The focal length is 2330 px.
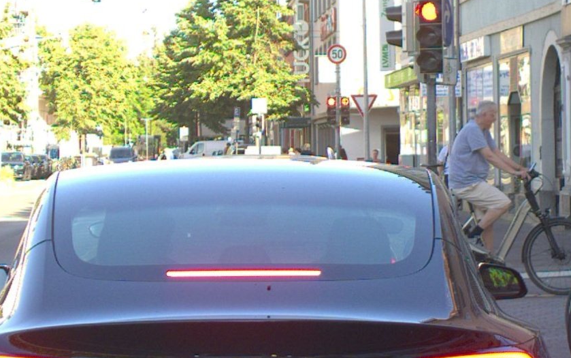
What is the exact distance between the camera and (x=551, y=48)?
1736 inches

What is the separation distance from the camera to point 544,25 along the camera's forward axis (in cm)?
4494

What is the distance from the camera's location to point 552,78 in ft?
144

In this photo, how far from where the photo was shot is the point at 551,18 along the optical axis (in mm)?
43984

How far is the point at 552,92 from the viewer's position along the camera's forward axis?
1731 inches
